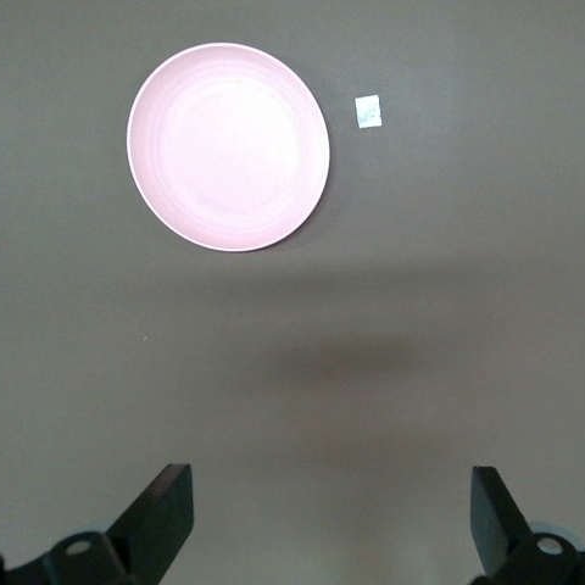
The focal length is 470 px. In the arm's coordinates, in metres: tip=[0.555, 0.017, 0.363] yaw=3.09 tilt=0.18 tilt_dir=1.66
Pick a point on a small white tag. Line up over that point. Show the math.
Small white tag: at (368, 109)
Where the gripper would land: (345, 266)
Offset right in the picture ≈ 0.029 m
Offset up in the picture ≈ 0.164 m
Picture right, in the arm's axes = (cos(yaw), sin(yaw)) = (cos(3.09), sin(3.09)) = (-0.999, 0.052)
Picture up, in the arm's axes = (-sin(yaw), cos(yaw)) = (-0.052, -0.999)
Move = offset right × picture right + offset up × picture up = 0.029 × (-0.999, 0.052) + 0.164 × (-0.052, -0.999) = (-0.037, -0.162) m
Target = tip + move = (0.555, 0.017) + (-0.037, -0.162) = (0.518, -0.145) m
Length of the move = √((-0.037)² + (-0.162)²) = 0.166 m
Already lined up (within 0.02 m)? 0.166 ≥ 0.02, so no
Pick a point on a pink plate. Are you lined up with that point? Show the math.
Pink plate: at (228, 143)
Where the gripper would land: (345, 266)
Offset right in the picture ≈ -0.116 m
Offset up in the picture ≈ 0.132 m
Picture right, in the arm's axes = (cos(yaw), sin(yaw)) = (cos(3.09), sin(3.09)) = (-0.999, 0.052)
Picture up, in the arm's axes = (-sin(yaw), cos(yaw)) = (-0.052, -0.999)
Move = offset right × picture right + offset up × picture up = -0.116 × (-0.999, 0.052) + 0.132 × (-0.052, -0.999) = (0.109, -0.138) m
Target = tip + move = (0.555, 0.017) + (0.109, -0.138) = (0.664, -0.121) m
Length of the move = √(0.109² + (-0.138)²) = 0.176 m
Lined up (within 0.02 m)? 0.176 ≥ 0.02, so no
